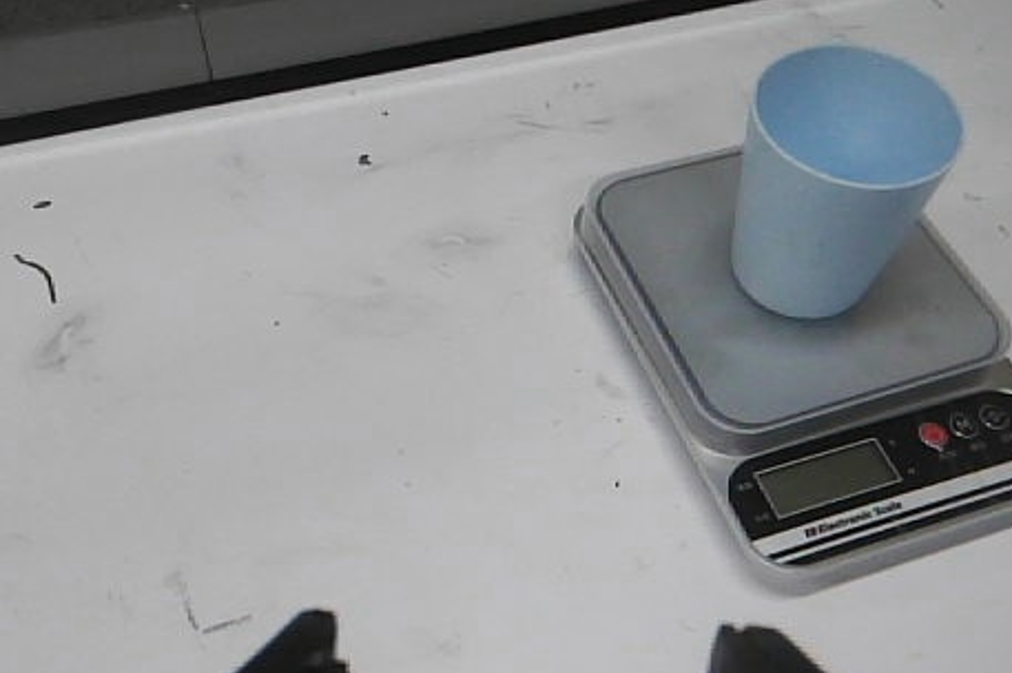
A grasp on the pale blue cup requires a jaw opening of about 6.5 cm.
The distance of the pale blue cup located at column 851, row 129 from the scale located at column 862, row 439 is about 12.0 cm.
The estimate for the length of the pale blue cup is 10.0 cm.
